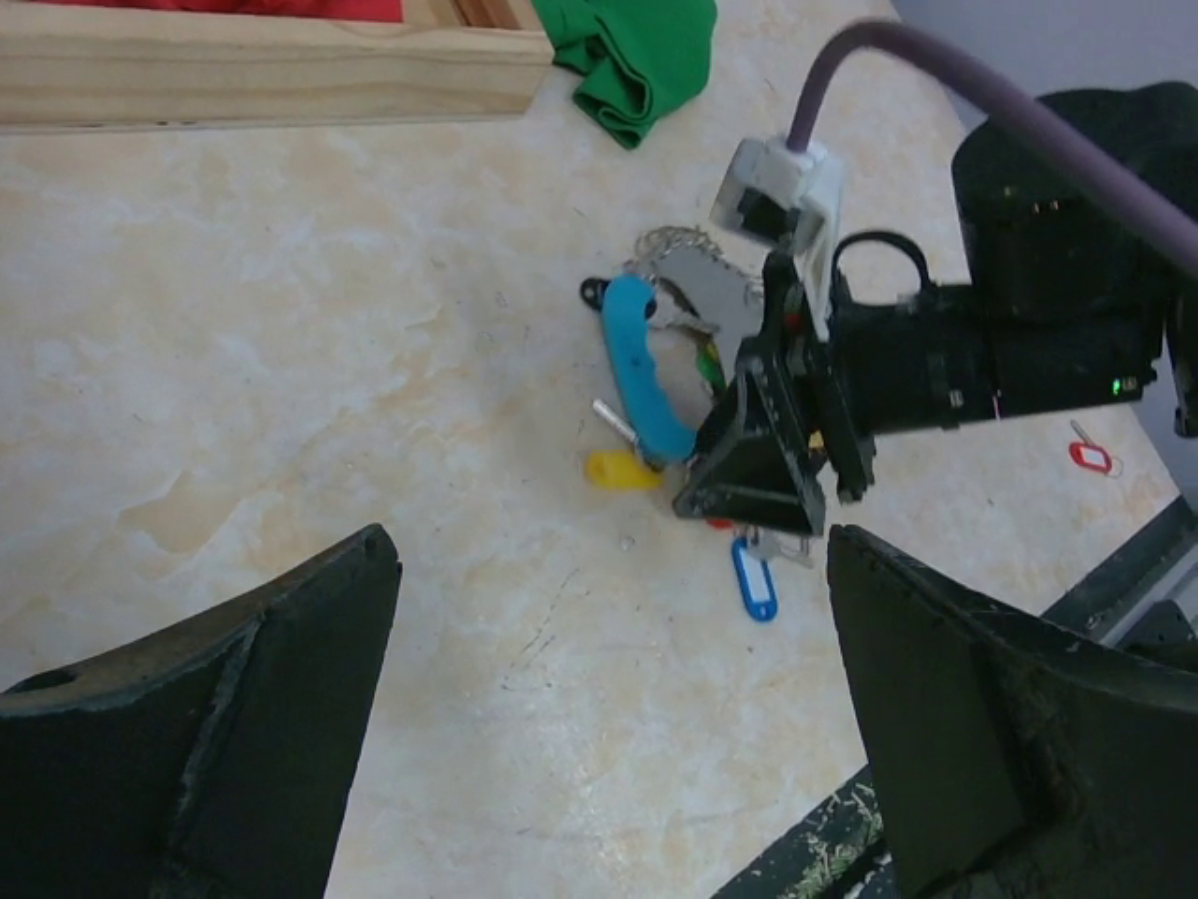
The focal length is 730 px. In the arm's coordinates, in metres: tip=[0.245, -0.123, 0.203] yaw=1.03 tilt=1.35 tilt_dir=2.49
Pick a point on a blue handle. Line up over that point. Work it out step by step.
Blue handle: pixel (667, 441)
Where the gripper would land: (418, 680)
Offset right in the picture ≈ 0.120 m
Offset up in the picture ≈ 0.136 m
Picture right, in the arm's axes = (cos(yaw), sin(yaw)) = (cos(1.03), sin(1.03)) = (0.515, 0.857)
Picture up, in the arm's axes = (-sin(yaw), cos(yaw)) = (-0.857, 0.515)
Move = offset right × picture right + offset up × picture up = 0.120 × (0.515, 0.857) + 0.136 × (-0.857, 0.515) = (-0.055, 0.173) m
New position = tip + move = (0.245, -0.123) + (-0.055, 0.173) = (0.190, 0.050) m
Distance to move = √((-0.055)² + 0.173²) = 0.182 m
Already lined up (within 0.02 m)? 0.182 ≥ 0.02, so no
